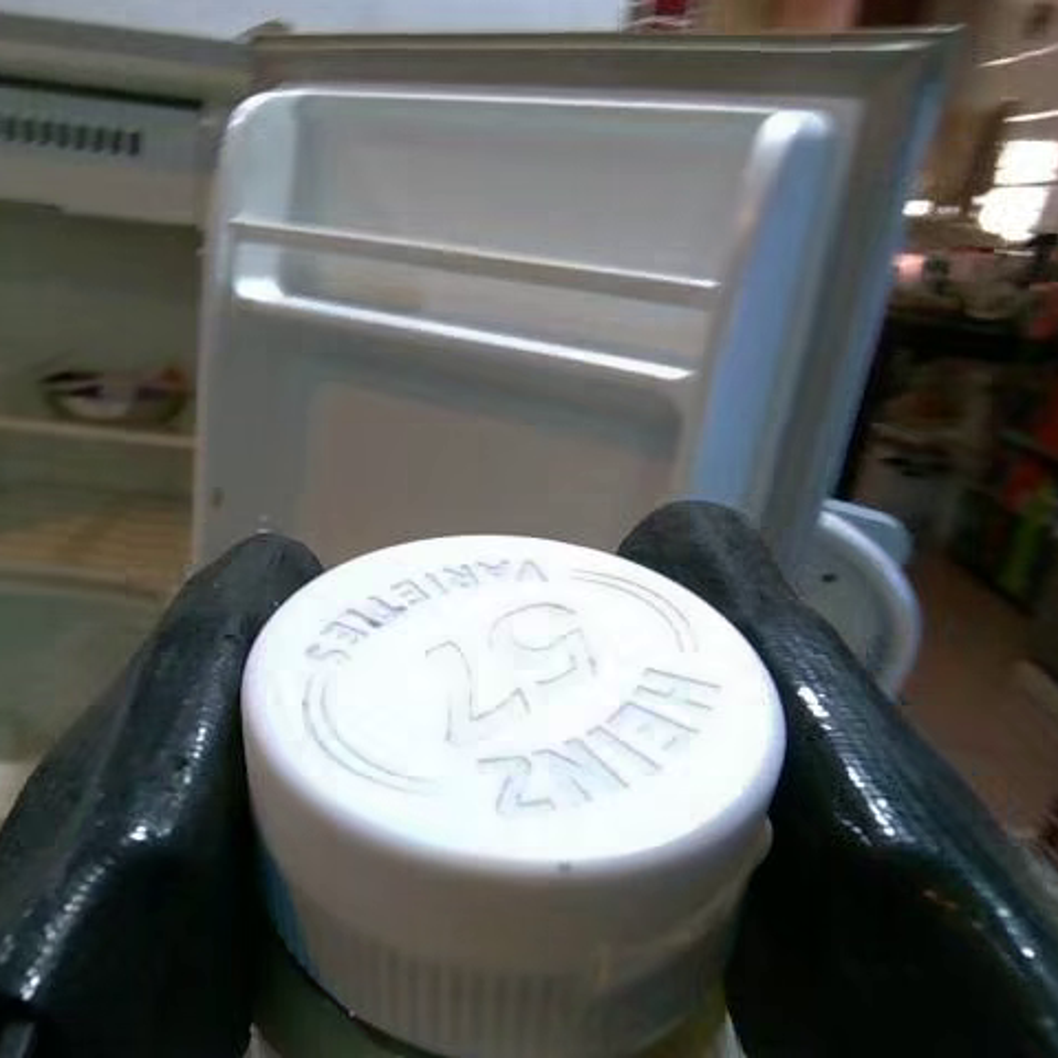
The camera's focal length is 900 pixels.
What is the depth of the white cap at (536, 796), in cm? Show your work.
Actual span ≈ 3.4 cm
Edge pixels: (252, 796), (770, 796)
Span in the image = 770 - 252 = 518 px
Distance from the camera = focal length * actual span / span in the image = 900 * 3.4 / 518 = 5.9 cm
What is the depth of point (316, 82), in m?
0.613
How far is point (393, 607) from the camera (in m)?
0.070
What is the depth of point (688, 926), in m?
0.056
